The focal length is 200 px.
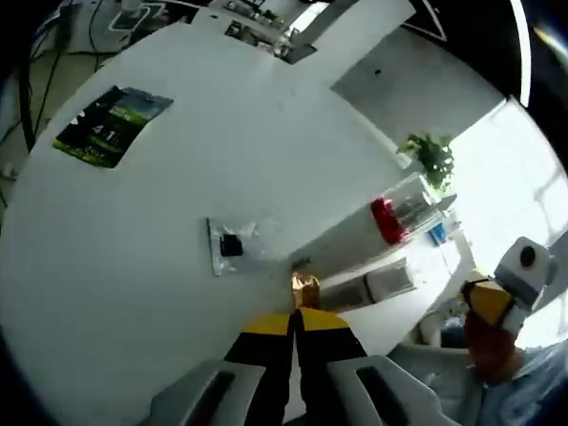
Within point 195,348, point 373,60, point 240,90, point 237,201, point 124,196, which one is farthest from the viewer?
point 373,60

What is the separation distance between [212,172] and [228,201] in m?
0.042

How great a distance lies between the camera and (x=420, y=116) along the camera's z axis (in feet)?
6.619

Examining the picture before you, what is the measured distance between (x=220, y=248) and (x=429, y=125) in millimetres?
2863

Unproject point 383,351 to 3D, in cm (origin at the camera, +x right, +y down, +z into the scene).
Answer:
(14.8, 21.0, 22.5)

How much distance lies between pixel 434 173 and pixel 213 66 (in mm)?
1162

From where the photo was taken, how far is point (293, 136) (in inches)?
15.46

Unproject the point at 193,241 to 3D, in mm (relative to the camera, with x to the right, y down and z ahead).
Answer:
(-83, 25, 171)

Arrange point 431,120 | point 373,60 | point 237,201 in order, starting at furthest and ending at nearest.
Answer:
1. point 373,60
2. point 431,120
3. point 237,201

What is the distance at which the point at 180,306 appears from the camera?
136 mm

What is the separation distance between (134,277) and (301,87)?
0.786 m

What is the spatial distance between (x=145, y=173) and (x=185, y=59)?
1.215ft

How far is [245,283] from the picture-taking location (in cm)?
18.1

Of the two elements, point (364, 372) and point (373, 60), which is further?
point (373, 60)

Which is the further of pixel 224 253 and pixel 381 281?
pixel 224 253

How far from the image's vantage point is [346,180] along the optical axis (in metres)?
0.429

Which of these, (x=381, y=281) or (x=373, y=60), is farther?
(x=373, y=60)

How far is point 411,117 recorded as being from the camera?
2114mm

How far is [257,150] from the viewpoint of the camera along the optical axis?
29.7cm

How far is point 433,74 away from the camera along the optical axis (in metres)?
1.736

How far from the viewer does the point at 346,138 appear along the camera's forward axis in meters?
0.615

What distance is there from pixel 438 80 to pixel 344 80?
155.8cm

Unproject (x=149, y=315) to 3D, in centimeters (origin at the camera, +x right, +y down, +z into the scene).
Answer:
(-10.5, 7.8, 11.6)
